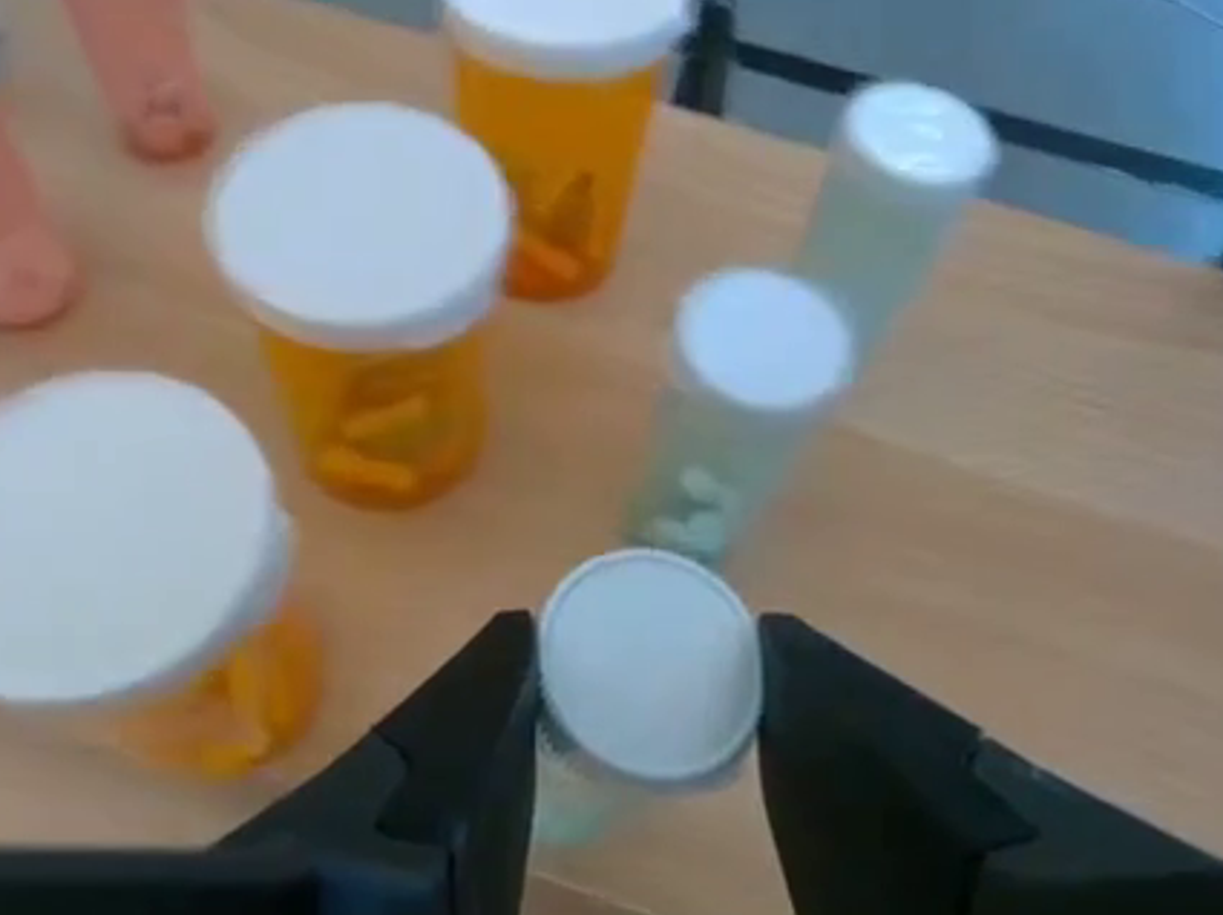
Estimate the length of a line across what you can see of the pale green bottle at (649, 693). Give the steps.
Real size ≈ 2.8 cm
Edge pixels: (646, 806), (653, 550)
Size in pixels = √((653 − 646)² + (806 − 550)²) = 256 px
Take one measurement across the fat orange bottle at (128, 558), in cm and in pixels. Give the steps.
Real size ≈ 4.4 cm
Edge pixels: (68, 713), (195, 386)
Size in pixels = √((195 − 68)² + (713 − 386)²) = 351 px
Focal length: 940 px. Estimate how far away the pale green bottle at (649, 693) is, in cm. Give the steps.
Distance from the camera = focal length × real size ÷ size in pixels = 940 × 2.8 ÷ 256 = 10.3 cm
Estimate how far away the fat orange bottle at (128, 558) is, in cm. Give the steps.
Distance from the camera = focal length × real size ÷ size in pixels = 940 × 4.4 ÷ 351 = 11.8 cm
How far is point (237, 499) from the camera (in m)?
0.117
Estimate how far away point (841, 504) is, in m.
0.199
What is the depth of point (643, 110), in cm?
17.9
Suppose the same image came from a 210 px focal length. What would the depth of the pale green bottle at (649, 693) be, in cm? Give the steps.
Distance from the camera = focal length × real size ÷ size in pixels = 210 × 2.8 ÷ 256 = 2.3 cm
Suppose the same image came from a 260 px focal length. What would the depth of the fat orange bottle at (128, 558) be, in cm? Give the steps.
Distance from the camera = focal length × real size ÷ size in pixels = 260 × 4.4 ÷ 351 = 3.3 cm
